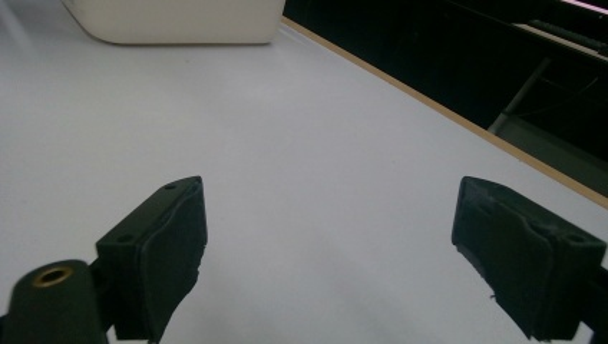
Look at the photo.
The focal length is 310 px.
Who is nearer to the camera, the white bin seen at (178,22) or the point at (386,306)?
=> The point at (386,306).
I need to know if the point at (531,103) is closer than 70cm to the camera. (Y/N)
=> N.
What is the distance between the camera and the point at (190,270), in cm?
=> 8.7cm.
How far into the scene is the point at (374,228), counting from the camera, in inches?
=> 8.6in.
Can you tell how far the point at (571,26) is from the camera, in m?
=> 1.245m.
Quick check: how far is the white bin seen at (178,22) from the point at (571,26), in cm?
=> 156.9cm.
